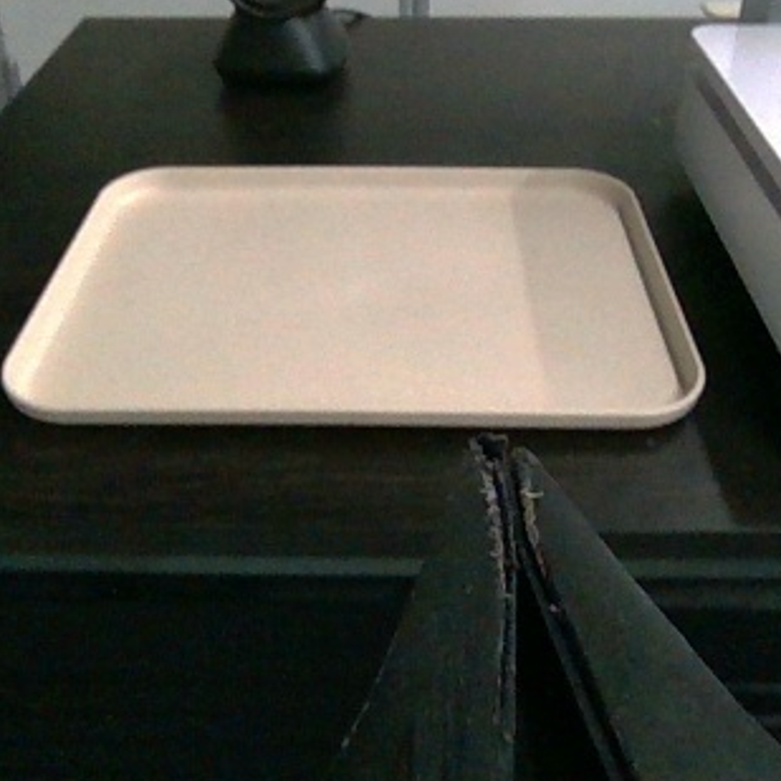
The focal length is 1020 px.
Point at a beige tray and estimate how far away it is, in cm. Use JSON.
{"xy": [216, 294], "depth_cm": 52.0}
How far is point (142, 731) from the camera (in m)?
0.43
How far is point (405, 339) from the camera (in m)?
0.48
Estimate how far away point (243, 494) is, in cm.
40.1
